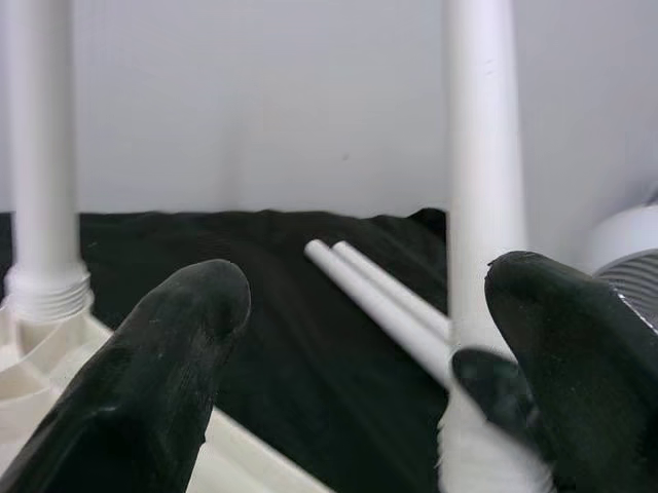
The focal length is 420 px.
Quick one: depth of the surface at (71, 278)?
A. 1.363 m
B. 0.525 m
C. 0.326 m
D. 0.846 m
C.

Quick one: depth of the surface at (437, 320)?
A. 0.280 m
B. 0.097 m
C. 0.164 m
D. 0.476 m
D.

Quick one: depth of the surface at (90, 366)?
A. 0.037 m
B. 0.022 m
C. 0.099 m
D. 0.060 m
D.

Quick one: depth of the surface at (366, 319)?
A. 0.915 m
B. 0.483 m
B.

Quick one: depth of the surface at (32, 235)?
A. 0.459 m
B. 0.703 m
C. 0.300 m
C.

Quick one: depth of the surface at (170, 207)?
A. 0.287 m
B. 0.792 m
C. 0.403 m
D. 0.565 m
D.

